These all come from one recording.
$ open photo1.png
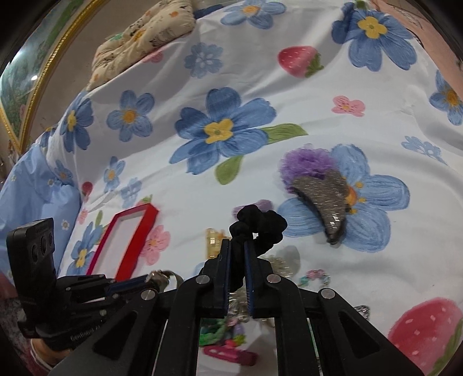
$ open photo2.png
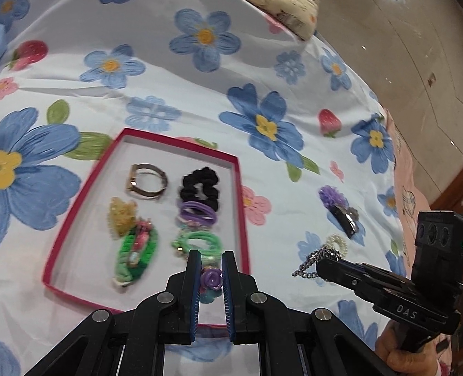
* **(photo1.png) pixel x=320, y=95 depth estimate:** 33.0 cm
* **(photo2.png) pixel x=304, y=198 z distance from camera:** 44.8 cm
